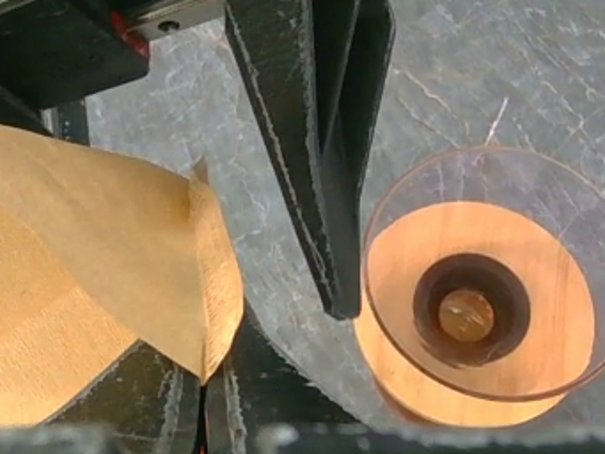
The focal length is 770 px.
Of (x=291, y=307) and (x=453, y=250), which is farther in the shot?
(x=291, y=307)

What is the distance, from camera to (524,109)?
0.608 m

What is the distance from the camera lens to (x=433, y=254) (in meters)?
0.419

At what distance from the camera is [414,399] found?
15.39 inches

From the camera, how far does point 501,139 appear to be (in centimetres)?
59.7

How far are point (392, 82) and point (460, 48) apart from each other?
6.3 cm

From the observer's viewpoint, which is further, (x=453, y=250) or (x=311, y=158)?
(x=453, y=250)

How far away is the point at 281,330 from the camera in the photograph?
0.552 meters

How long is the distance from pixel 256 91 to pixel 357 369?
0.412 meters

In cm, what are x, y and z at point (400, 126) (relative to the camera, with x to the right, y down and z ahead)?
(7.4, -7.9, 60.8)

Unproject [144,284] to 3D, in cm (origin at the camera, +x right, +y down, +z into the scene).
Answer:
(-2.5, 0.9, 11.9)

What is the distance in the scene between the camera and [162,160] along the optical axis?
1.996 feet

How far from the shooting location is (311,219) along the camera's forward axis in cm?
16.1

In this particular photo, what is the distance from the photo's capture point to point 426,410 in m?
0.389

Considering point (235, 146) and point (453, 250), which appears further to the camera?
point (235, 146)

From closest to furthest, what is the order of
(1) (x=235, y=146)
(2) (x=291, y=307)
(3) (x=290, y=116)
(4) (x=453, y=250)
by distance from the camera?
1. (3) (x=290, y=116)
2. (4) (x=453, y=250)
3. (2) (x=291, y=307)
4. (1) (x=235, y=146)

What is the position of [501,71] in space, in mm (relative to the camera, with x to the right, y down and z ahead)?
(155, -123, 622)

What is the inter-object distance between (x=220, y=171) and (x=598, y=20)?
0.326 meters

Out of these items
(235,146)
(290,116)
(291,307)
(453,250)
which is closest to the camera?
(290,116)

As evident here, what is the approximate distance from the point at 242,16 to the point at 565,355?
30.8 cm

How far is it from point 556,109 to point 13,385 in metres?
0.542

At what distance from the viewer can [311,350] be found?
0.546 meters

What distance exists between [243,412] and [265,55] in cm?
8.1
